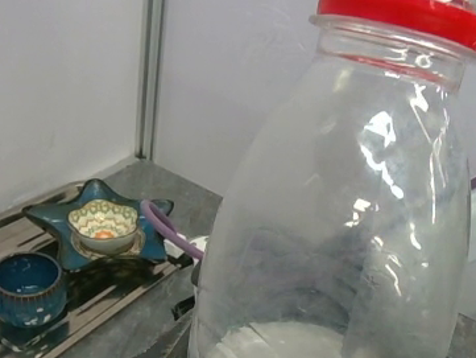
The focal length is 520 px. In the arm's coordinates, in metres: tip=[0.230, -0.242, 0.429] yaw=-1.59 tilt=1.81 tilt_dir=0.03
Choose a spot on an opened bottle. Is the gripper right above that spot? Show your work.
Opened bottle: at (330, 267)
Spot straight below the gripper: below the image
Error right in the image ≈ -0.004 m
Error up in the image ≈ -0.041 m (measured parallel to the ground, though from here the point appears above the landing spot)
Image right, in the arm's axes = (cos(yaw), sin(yaw)) = (cos(-1.59), sin(-1.59)) = (-0.019, -1.000)
Image up, in the arm's axes = (-sin(yaw), cos(yaw)) = (1.000, -0.019)
Move = error right · image right + error up · image up = -0.004 · (-0.019, -1.000) + (-0.041) · (1.000, -0.019) = (-0.041, 0.005) m
New position = tip + move = (0.230, -0.242) + (-0.041, 0.005) = (0.189, -0.237) m
Length of the move = √((-0.041)² + 0.005²) = 0.041 m
Lined up (within 0.02 m)? 0.041 ≥ 0.02, so no
